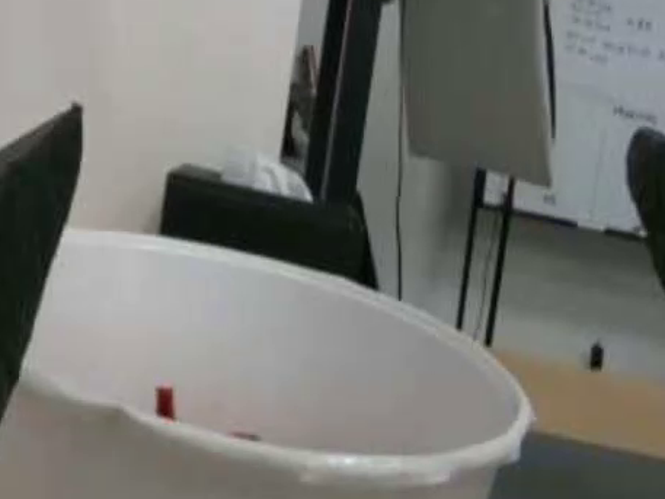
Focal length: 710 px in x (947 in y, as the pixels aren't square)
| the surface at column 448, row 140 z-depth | 205.1cm |
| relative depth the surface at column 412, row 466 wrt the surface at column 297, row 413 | -18.1cm |
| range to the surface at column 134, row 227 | 82.2cm |
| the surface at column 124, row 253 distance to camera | 37.6cm |
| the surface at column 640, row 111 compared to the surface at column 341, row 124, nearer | The surface at column 341, row 124 |
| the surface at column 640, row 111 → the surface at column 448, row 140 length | 122.8cm |
